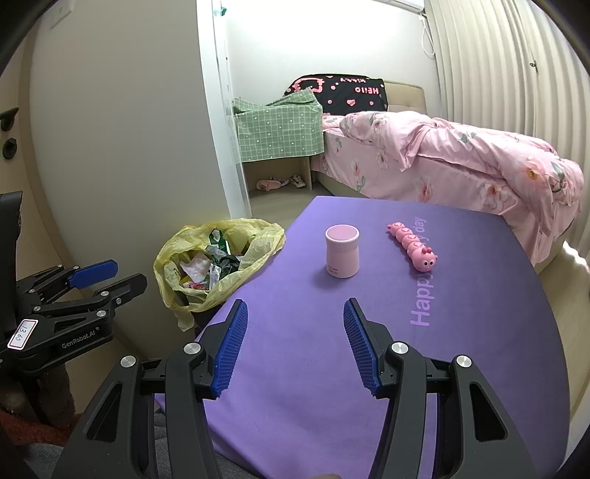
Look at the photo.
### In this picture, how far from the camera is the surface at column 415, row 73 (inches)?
73.3 inches

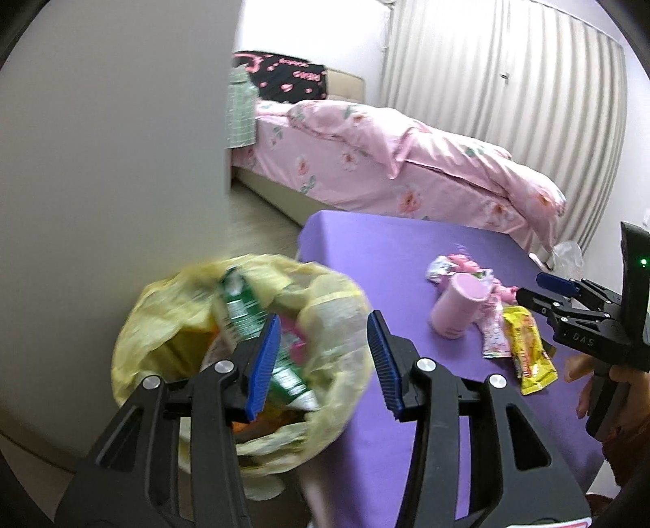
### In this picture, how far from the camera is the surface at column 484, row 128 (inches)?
70.9 inches

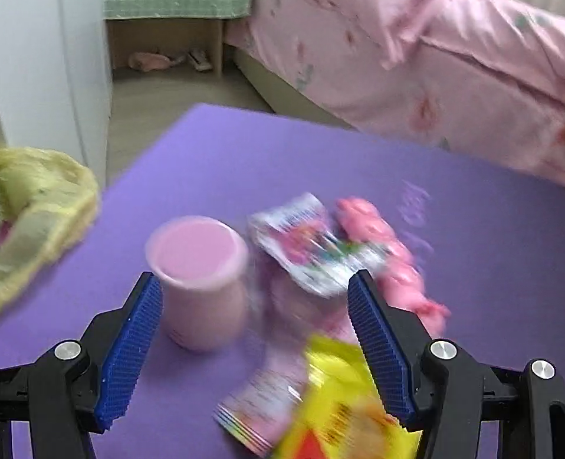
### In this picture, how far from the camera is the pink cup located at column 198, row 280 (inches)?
6.8 inches

